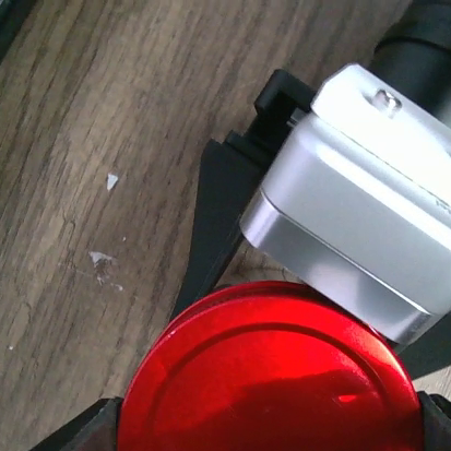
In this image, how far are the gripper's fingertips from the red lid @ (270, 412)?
0.8 cm.
